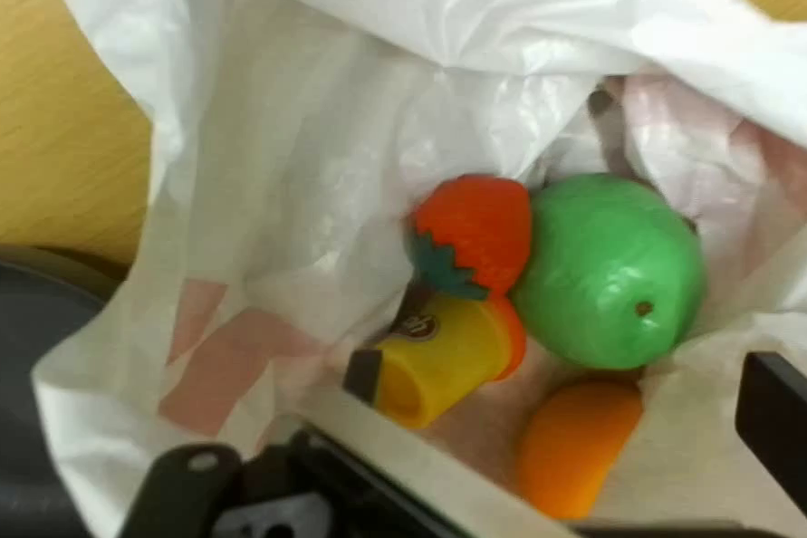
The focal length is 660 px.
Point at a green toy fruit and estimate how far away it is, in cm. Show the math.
Pixel: (606, 293)
Opposite edges: (590, 367), (632, 182)
Size in pixels = √((632 - 590)² + (367 - 182)²) = 190 px
True size ≈ 7.7 cm
Depth = focal length × true size / size in pixels = 660 × 7.7 / 190 = 26.7 cm
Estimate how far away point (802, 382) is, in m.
0.141
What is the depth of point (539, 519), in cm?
8.7
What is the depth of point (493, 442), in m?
0.326
